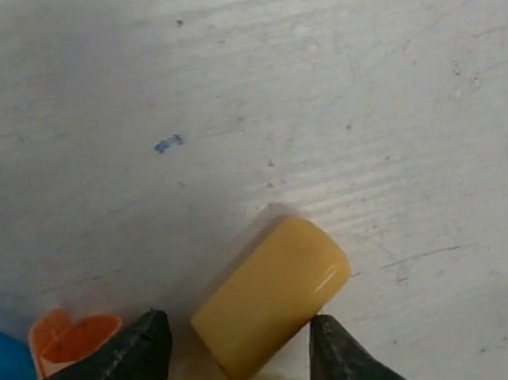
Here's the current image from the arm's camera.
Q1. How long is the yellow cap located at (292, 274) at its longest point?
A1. 41 mm.

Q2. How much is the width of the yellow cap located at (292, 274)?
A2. 21 mm.

